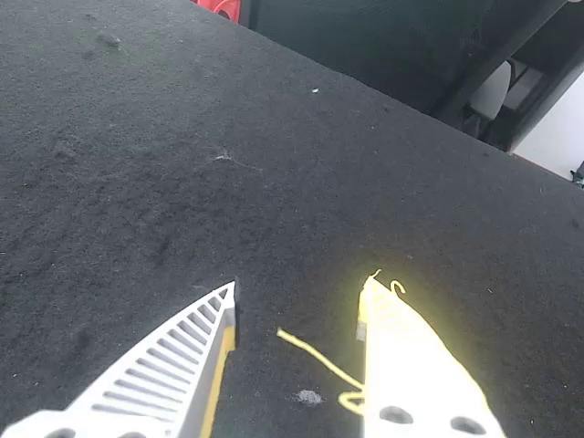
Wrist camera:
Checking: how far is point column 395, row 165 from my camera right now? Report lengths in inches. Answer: roughly 15.5 inches
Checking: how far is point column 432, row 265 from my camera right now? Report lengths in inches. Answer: roughly 12.7 inches
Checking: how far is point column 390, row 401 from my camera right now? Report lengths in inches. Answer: roughly 3.1 inches
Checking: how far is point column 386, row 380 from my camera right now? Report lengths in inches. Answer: roughly 3.3 inches
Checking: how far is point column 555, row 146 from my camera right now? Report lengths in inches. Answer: roughly 61.9 inches
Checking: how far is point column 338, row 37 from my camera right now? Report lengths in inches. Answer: roughly 28.4 inches
